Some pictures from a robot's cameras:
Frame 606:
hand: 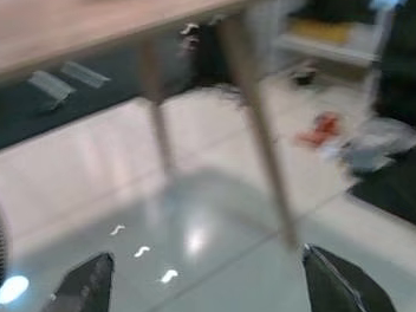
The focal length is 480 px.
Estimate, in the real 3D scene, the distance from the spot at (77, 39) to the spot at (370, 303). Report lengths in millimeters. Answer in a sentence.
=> Going straight from the spot at (77, 39) to the spot at (370, 303) covers 697 millimeters.
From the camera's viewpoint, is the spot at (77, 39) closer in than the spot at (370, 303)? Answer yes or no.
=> No.
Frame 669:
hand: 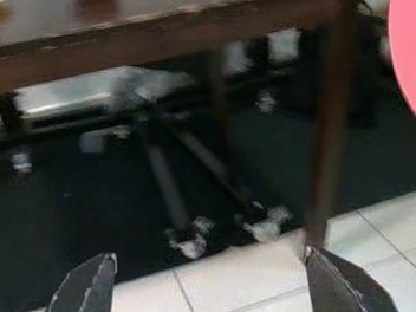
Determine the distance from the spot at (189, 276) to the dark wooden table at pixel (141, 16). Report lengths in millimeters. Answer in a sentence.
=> Going straight from the spot at (189, 276) to the dark wooden table at pixel (141, 16) covers 640 millimeters.
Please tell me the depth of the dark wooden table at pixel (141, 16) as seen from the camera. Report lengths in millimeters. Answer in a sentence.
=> The scene depth at the dark wooden table at pixel (141, 16) is 711 millimeters.
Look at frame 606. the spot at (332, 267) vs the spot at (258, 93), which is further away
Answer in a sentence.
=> Comparing how far the spot at (332, 267) and the spot at (258, 93) are from the camera, the farther is the spot at (258, 93).
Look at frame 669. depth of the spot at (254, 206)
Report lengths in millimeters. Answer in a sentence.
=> Measured from the camera, the spot at (254, 206) is 1192 millimeters away.
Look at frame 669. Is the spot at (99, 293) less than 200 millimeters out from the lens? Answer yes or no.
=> Yes.
